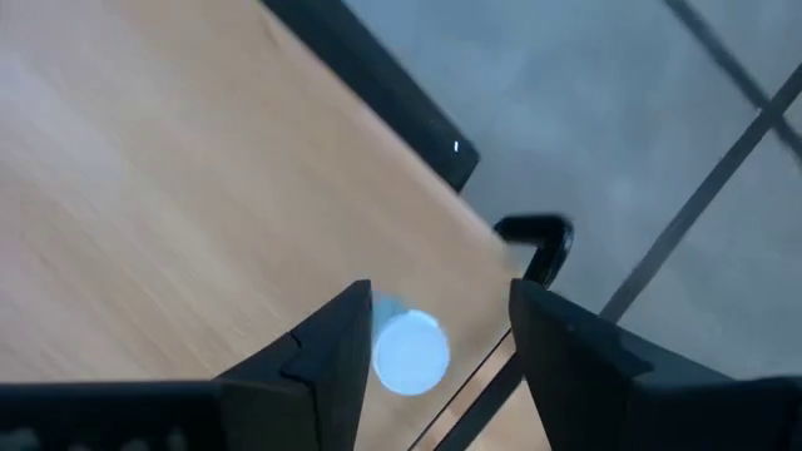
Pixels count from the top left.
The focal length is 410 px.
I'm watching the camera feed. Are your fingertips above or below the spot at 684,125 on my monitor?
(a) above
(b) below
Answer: (b)
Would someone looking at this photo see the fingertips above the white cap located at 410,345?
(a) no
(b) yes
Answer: (b)
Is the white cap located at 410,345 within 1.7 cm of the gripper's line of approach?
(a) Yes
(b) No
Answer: (b)
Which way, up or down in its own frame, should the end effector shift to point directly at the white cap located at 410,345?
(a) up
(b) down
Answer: (b)
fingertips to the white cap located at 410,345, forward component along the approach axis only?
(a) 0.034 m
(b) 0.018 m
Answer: (b)
